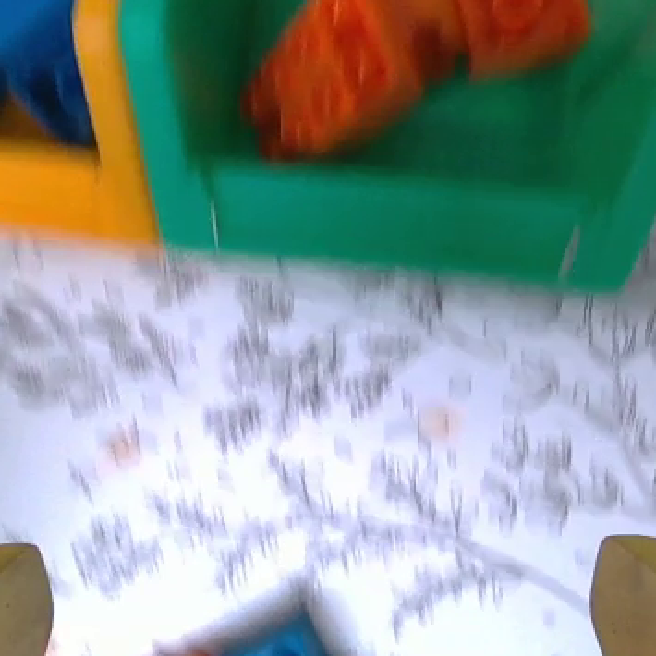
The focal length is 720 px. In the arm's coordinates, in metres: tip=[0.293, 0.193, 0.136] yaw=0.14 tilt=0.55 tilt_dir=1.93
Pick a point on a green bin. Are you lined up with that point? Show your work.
Green bin: at (400, 217)
Where the gripper would land: (373, 459)
Error right in the image ≈ 0.011 m
Error up in the image ≈ 0.064 m
Image right, in the arm's axes = (cos(yaw), sin(yaw)) = (cos(0.14), sin(0.14)) = (0.990, 0.140)
Image up, in the arm's axes = (-sin(yaw), cos(yaw)) = (-0.140, 0.990)
Move = error right * image right + error up * image up = 0.011 * (0.990, 0.140) + 0.064 * (-0.140, 0.990) = (0.002, 0.065) m
Goal = tip + move = (0.293, 0.193) + (0.002, 0.065) = (0.295, 0.258) m
Distance to move = sqrt(0.002^2 + 0.065^2) = 0.065 m
Lined up (within 0.02 m)? 0.065 >= 0.02, so no
